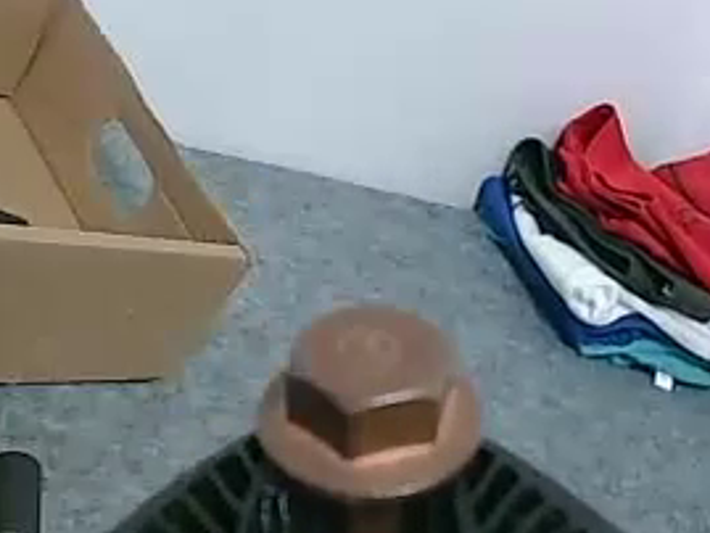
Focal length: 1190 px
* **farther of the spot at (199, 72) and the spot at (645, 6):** The spot at (645, 6).
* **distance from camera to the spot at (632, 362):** 73.8 centimetres.
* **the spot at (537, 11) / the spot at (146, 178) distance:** 28.4 centimetres.
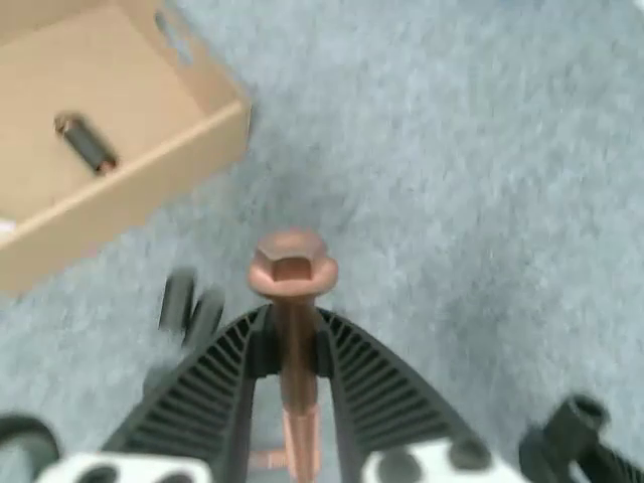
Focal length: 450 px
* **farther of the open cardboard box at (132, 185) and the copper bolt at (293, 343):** The open cardboard box.
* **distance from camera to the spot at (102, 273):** 30.8 centimetres.
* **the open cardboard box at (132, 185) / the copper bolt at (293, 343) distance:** 20.0 centimetres.
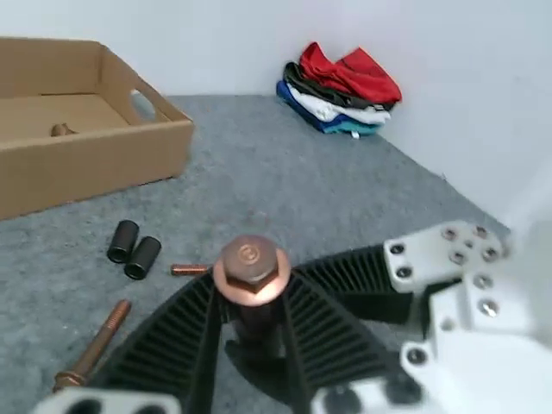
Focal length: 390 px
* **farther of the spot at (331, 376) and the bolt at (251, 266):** The bolt at (251, 266).
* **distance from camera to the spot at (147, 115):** 49.9 centimetres.
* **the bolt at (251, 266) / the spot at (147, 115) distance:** 44.4 centimetres.
